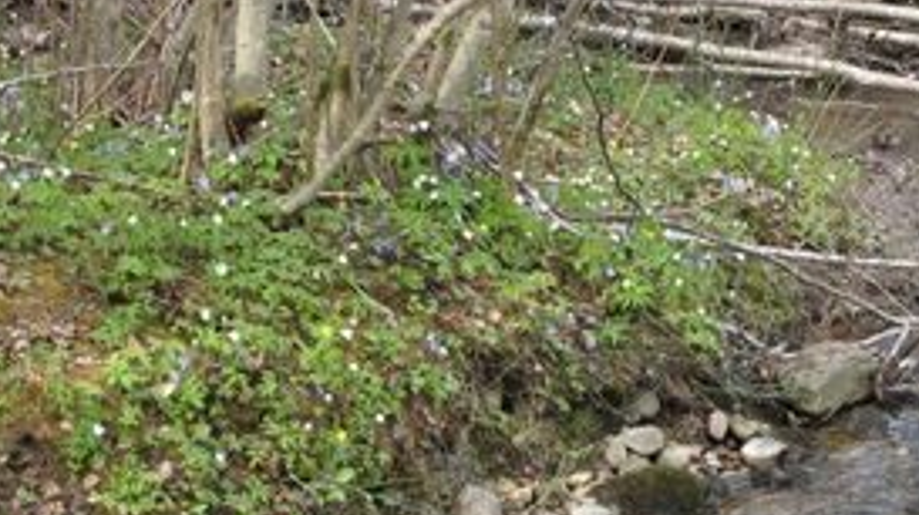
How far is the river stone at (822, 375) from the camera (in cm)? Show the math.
Edges: (775, 377), (879, 377)
Actual size ~ 38.8 cm
Size in the image = 879 - 775 = 104 px
Focal length ~ 1960 px
Distance from the camera = focal length * actual size / size in the image = 1960 * 38.8 / 104 = 731.2 cm
